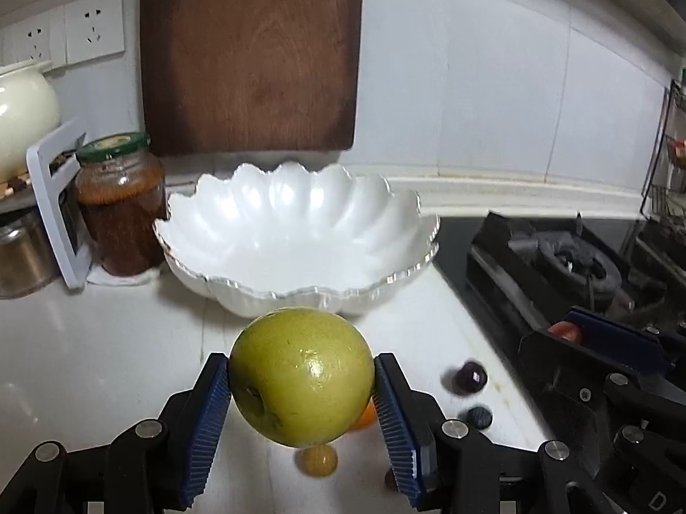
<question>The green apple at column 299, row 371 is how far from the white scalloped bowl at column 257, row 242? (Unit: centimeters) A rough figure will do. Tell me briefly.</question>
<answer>Just about 34 centimetres.</answer>
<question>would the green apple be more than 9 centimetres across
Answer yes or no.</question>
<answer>No.</answer>
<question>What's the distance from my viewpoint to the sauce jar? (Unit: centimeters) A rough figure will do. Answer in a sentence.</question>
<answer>I'd estimate 32 centimetres.</answer>
